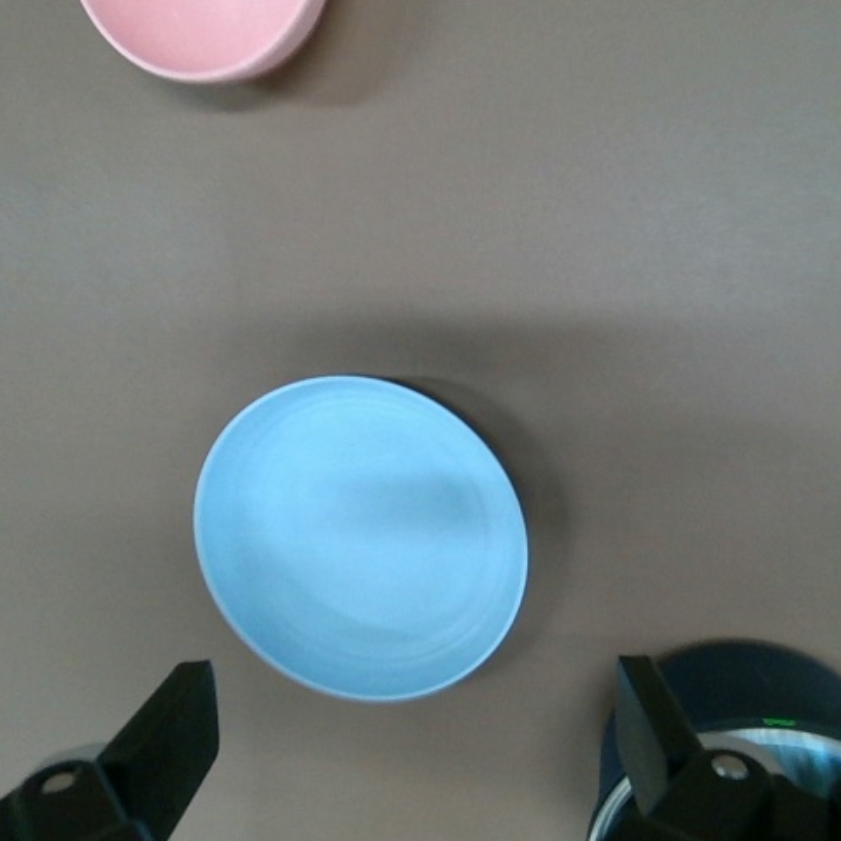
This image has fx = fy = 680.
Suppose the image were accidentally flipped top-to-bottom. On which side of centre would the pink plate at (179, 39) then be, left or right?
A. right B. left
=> B
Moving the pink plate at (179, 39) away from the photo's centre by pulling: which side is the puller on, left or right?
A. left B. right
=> A
